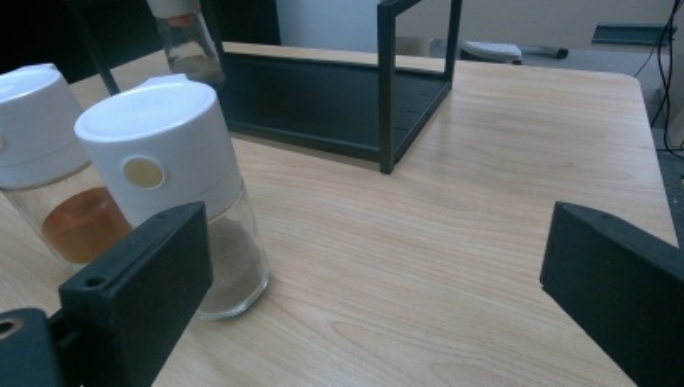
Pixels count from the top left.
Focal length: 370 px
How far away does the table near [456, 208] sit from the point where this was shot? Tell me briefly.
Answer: Around 27.4 centimeters.
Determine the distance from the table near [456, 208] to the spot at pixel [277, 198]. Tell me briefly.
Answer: The distance is about 14.4 centimeters.
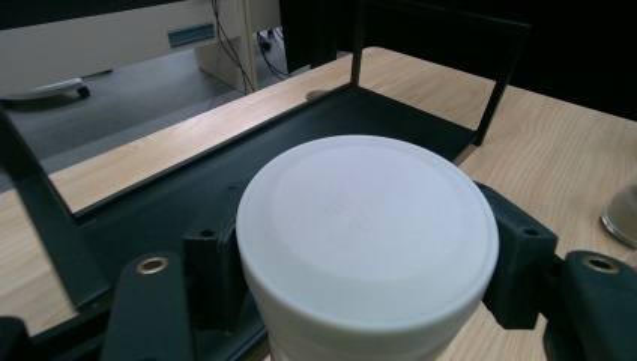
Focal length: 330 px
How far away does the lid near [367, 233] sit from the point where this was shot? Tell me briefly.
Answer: Around 6.6 centimeters.
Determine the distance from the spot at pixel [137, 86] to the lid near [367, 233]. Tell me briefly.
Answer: The distance is about 230.2 centimeters.
